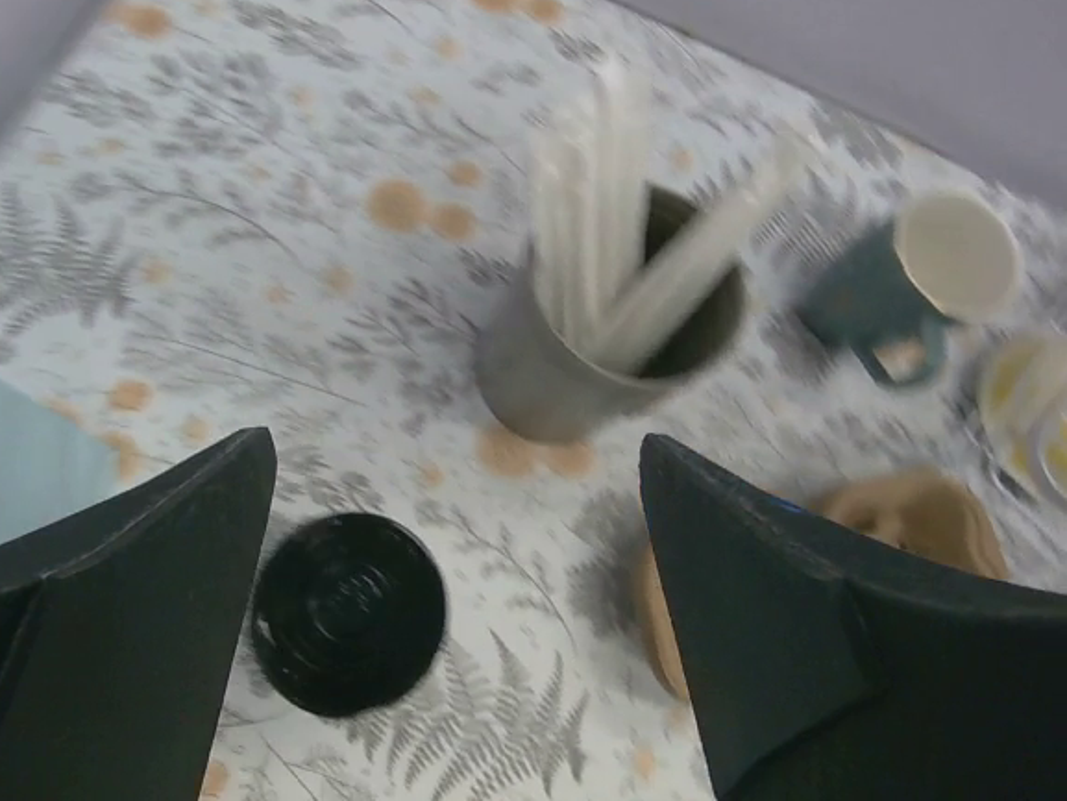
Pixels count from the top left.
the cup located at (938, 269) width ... 0.07 meters
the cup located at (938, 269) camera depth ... 0.42 meters
